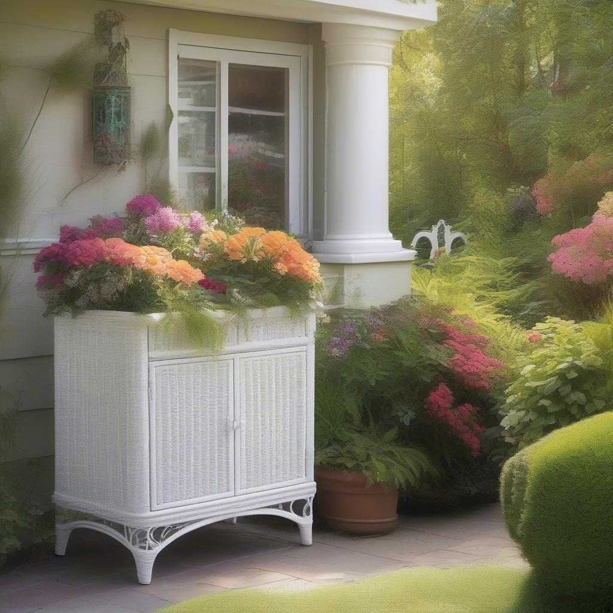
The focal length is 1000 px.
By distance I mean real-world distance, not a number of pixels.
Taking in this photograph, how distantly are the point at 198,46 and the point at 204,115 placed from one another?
0.41 metres

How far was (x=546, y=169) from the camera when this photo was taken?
10.8m

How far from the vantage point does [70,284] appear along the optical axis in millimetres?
4625

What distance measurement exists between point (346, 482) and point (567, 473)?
194 centimetres

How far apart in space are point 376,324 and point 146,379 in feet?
6.33

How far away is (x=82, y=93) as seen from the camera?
17.6ft

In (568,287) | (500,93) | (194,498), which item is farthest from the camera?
(500,93)

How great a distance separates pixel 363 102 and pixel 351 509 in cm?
261

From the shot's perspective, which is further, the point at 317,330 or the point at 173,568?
the point at 317,330

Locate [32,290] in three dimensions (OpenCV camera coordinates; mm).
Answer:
(-1434, -83, 5215)

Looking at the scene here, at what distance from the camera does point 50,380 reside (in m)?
5.34

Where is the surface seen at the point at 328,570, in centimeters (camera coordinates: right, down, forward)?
(10, 127, 478)

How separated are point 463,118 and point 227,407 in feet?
26.0

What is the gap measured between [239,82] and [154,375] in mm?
2398

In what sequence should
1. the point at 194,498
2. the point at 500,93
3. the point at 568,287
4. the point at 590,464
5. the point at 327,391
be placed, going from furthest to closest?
1. the point at 500,93
2. the point at 568,287
3. the point at 327,391
4. the point at 194,498
5. the point at 590,464

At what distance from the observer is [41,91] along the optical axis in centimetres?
522

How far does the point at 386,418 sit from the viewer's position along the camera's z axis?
19.1 ft

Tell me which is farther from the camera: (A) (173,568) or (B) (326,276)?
(B) (326,276)

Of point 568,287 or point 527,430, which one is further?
point 568,287

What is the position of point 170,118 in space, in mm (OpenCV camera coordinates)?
(-782, -1086, 5742)

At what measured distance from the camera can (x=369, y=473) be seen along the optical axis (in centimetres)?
539

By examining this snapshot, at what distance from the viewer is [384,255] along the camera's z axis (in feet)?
21.4

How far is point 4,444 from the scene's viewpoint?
198 inches
